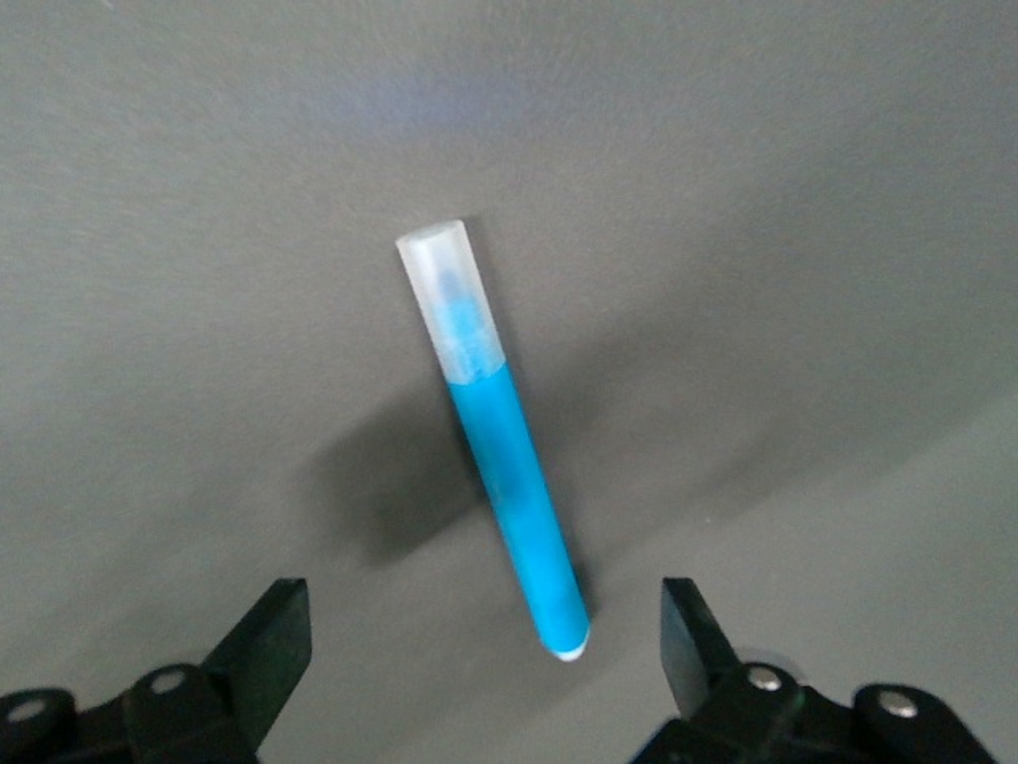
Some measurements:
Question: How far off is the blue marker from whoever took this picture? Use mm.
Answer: 142 mm

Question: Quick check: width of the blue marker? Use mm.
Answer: 15 mm

